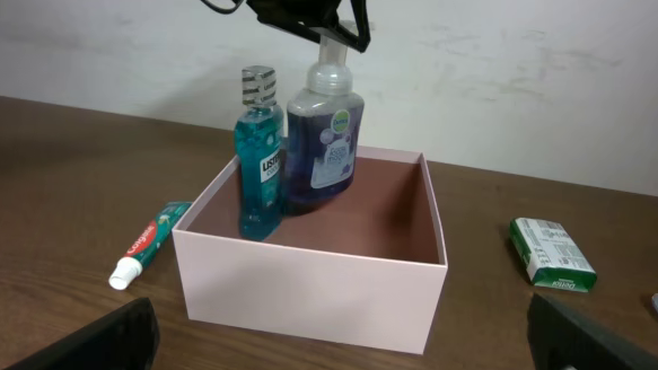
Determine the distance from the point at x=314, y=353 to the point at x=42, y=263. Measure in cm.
It's about 27.7 cm.
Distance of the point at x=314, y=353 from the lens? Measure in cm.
Maybe 28.1 cm.
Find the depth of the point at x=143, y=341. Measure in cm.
9.0 cm.
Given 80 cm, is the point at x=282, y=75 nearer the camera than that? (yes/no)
yes
